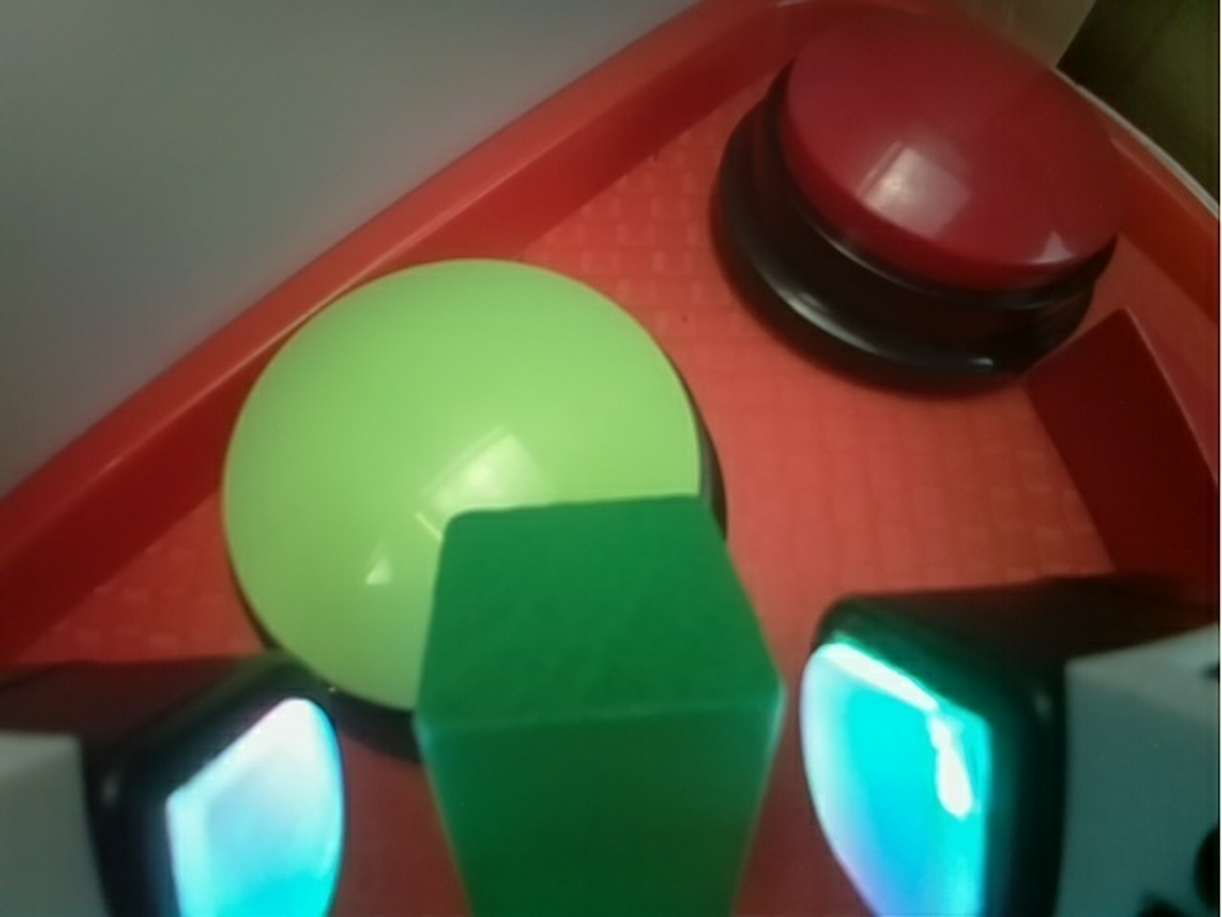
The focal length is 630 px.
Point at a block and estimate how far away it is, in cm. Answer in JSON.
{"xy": [594, 705], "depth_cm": 5.0}
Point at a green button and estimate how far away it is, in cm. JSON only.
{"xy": [457, 459], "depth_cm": 9.0}
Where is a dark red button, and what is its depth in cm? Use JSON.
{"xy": [936, 163], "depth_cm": 11.4}
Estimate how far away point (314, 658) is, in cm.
8.4
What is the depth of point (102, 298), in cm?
10.4
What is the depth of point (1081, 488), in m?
0.125
